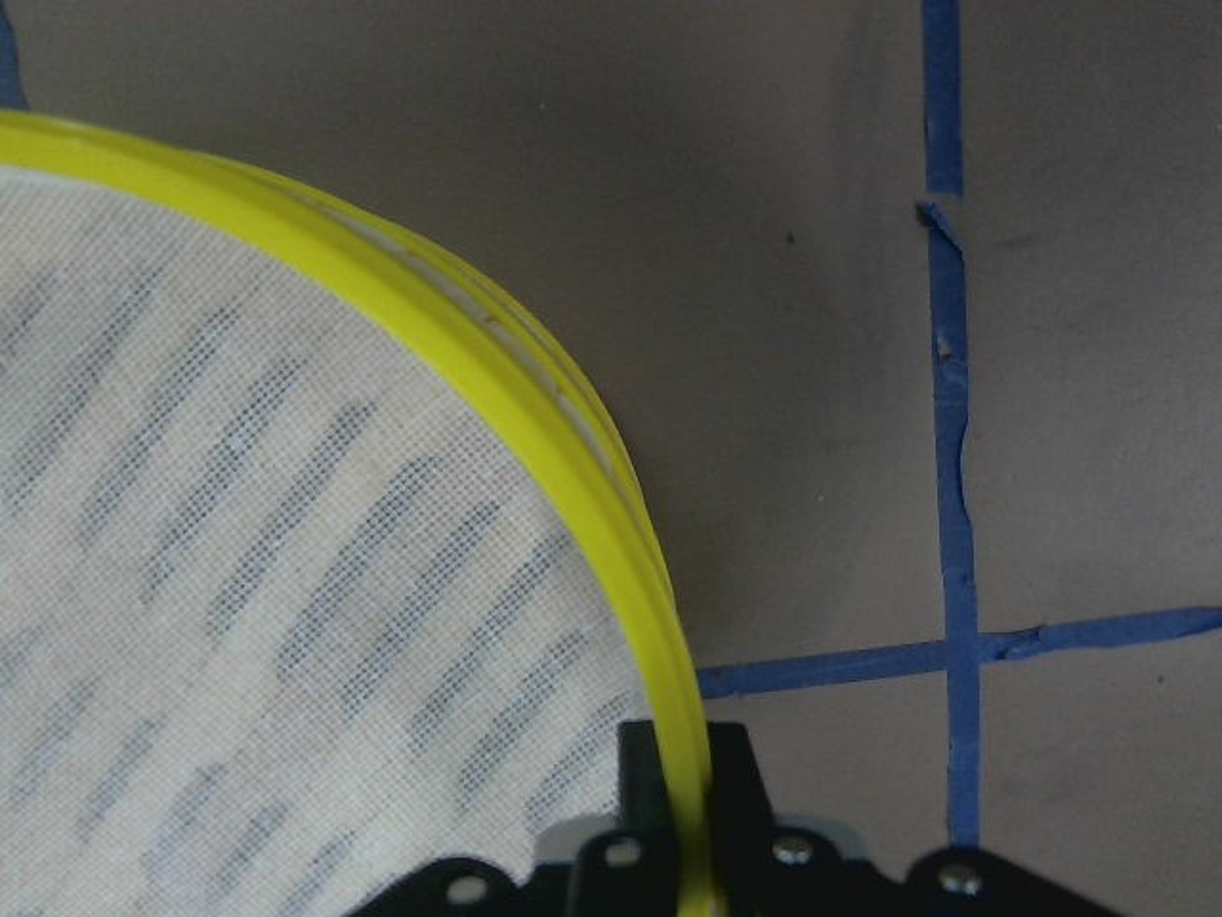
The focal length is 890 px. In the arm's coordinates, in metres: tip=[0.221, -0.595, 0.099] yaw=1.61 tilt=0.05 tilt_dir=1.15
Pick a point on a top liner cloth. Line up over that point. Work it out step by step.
Top liner cloth: at (230, 631)
Where the gripper would land: (640, 609)
Offset right in the image ~ -0.080 m
Offset up in the image ~ 0.029 m (as if seen from straight overhead; perspective puts the point's pixel below the landing spot)
Image right, in the arm's axes = (cos(yaw), sin(yaw)) = (cos(1.61), sin(1.61)) = (-0.039, 0.999)
Image up, in the arm's axes = (-sin(yaw), cos(yaw)) = (-0.999, -0.039)
Move = offset right * image right + offset up * image up = -0.080 * (-0.039, 0.999) + 0.029 * (-0.999, -0.039) = (-0.026, -0.081) m
New position = tip + move = (0.221, -0.595) + (-0.026, -0.081) = (0.195, -0.676) m
Distance to move = sqrt((-0.026)**2 + (-0.081)**2) = 0.085 m
Lined up before moving (within 0.02 m)? 0.085 >= 0.02, so no
